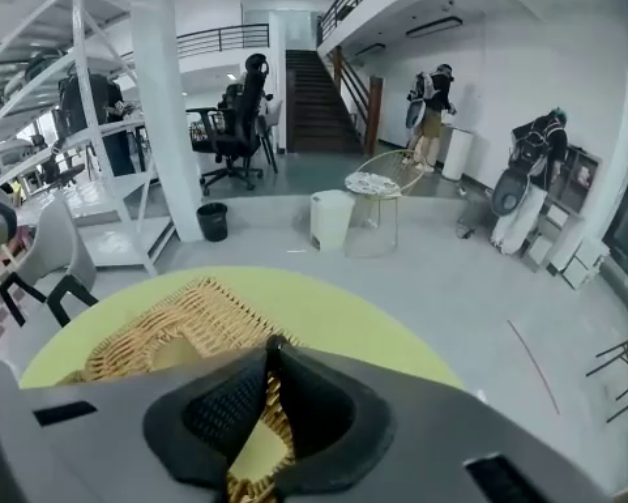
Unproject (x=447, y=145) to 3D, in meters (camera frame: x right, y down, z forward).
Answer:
(2.262, -1.704, 2.812)

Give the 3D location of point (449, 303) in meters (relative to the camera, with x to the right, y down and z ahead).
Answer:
(0.938, 0.352, 1.238)

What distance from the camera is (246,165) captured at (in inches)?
74.38

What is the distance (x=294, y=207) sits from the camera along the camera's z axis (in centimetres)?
168.8

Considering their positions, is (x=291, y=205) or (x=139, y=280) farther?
(x=291, y=205)

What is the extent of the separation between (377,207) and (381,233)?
240 mm

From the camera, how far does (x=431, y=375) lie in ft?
0.66

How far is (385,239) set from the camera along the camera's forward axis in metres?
1.74

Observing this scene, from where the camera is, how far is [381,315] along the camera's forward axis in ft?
0.88

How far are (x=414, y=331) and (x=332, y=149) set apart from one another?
296.3 centimetres

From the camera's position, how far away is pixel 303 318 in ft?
0.84

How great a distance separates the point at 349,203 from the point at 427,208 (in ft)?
3.68

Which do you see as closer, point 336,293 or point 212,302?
point 212,302

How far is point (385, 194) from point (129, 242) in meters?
1.92

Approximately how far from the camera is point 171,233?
137.1 cm

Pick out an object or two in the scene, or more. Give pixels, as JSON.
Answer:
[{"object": "lid", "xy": [169, 327]}]

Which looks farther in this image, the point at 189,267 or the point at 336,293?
the point at 189,267

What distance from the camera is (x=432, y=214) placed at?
2011 millimetres
